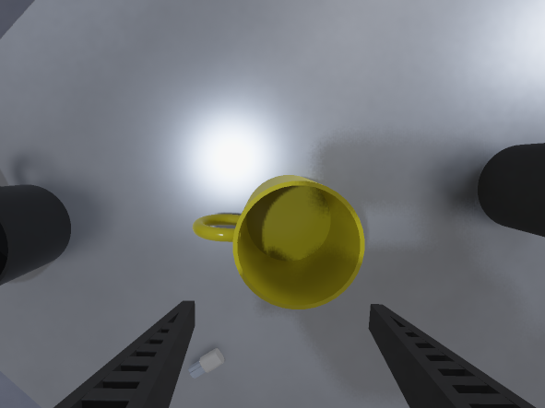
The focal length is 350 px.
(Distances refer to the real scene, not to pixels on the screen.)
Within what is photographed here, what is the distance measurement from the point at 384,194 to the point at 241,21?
21.1 centimetres

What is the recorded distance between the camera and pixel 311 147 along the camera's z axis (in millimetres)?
342

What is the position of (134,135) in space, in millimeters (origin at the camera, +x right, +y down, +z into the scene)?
(-133, -66, 338)

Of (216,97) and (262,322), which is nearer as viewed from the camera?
(216,97)

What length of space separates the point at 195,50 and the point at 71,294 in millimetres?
271

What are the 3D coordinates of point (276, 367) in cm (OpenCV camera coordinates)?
(0.4, 17.0, 36.7)

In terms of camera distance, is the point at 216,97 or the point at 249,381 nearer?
the point at 216,97

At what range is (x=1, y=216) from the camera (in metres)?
0.26

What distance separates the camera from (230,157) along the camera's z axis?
0.34m

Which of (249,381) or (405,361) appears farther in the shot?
(249,381)

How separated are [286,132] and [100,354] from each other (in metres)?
0.30

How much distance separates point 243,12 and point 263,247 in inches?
8.67

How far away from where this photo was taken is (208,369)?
0.35 m

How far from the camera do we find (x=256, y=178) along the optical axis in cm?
34.4

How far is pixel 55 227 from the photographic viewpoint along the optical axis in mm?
322

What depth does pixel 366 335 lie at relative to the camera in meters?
0.36

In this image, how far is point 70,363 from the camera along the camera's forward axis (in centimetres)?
36.4
